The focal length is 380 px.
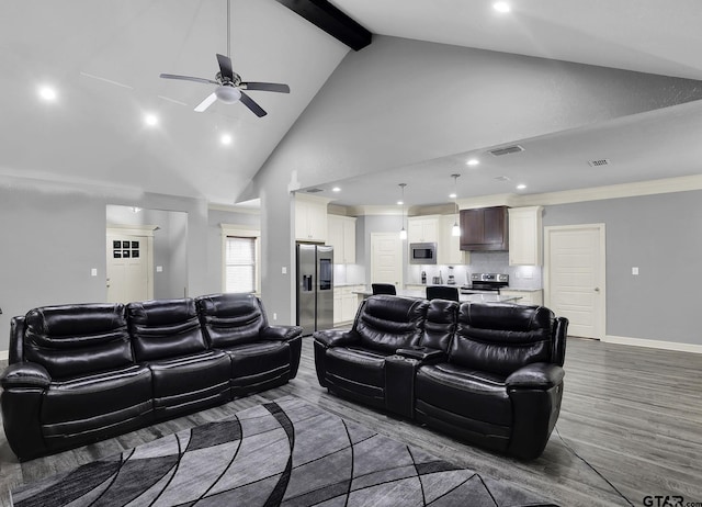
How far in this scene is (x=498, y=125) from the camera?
402 cm

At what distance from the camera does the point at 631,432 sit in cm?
304

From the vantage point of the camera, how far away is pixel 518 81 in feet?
12.7

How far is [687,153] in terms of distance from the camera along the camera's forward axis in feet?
15.1

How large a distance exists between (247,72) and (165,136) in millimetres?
1647

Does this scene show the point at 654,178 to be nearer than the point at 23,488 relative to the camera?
No

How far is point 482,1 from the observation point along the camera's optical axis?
120 inches

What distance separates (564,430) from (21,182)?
24.5ft

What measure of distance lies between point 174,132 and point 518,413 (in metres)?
5.83

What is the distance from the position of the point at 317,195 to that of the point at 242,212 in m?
2.39

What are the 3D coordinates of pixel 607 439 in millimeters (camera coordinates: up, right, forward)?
(-1448, 1994, 2941)

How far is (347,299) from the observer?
331 inches

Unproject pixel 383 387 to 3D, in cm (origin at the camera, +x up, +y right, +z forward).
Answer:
(-121, 29, 341)

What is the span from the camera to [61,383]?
2857 millimetres

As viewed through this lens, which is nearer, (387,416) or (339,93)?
(387,416)

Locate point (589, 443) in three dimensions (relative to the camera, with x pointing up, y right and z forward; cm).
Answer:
(-145, 182, 288)

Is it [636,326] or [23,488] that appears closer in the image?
[23,488]

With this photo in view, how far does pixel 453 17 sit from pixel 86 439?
15.5 ft

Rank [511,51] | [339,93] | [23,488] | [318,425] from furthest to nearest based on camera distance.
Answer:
1. [339,93]
2. [511,51]
3. [318,425]
4. [23,488]

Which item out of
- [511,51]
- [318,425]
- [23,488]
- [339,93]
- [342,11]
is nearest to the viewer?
[23,488]

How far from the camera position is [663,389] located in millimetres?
4074

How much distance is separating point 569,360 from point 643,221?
9.55 ft

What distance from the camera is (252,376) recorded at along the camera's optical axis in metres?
3.87
